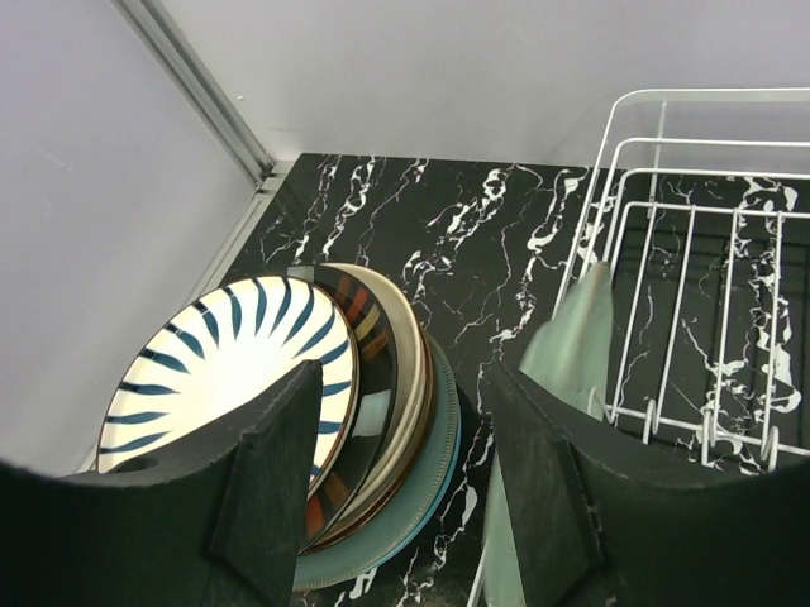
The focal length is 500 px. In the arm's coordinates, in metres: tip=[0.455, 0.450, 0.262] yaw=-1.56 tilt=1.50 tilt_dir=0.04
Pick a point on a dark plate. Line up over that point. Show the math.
Dark plate: at (363, 312)
Where the gripper would land: (518, 534)
Gap right in the image ≈ -0.072 m
Gap up in the image ≈ 0.121 m
Image right, in the arm's axes = (cos(yaw), sin(yaw)) = (cos(-1.56), sin(-1.56)) = (0.011, -1.000)
Image up, in the arm's axes = (-sin(yaw), cos(yaw)) = (1.000, 0.011)
Move = gap right × image right + gap up × image up = -0.072 × (0.011, -1.000) + 0.121 × (1.000, 0.011) = (0.120, 0.073) m
Goal = tip + move = (0.455, 0.450) + (0.120, 0.073) = (0.575, 0.523) m
Length of the move = √(0.120² + 0.073²) = 0.140 m
Lined up already (within 0.02 m)? 0.140 ≥ 0.02, so no
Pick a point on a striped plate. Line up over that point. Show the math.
Striped plate: at (218, 354)
Where the gripper would land: (518, 534)
Gap right in the image ≈ -0.193 m
Gap up in the image ≈ 0.116 m
Image right, in the arm's axes = (cos(yaw), sin(yaw)) = (cos(-1.56), sin(-1.56)) = (0.011, -1.000)
Image up, in the arm's axes = (-sin(yaw), cos(yaw)) = (1.000, 0.011)
Move = gap right × image right + gap up × image up = -0.193 × (0.011, -1.000) + 0.116 × (1.000, 0.011) = (0.114, 0.194) m
Goal = tip + move = (0.455, 0.450) + (0.114, 0.194) = (0.569, 0.644) m
Length of the move = √(0.114² + 0.194²) = 0.225 m
Lined up already (within 0.02 m)? 0.225 ≥ 0.02, so no
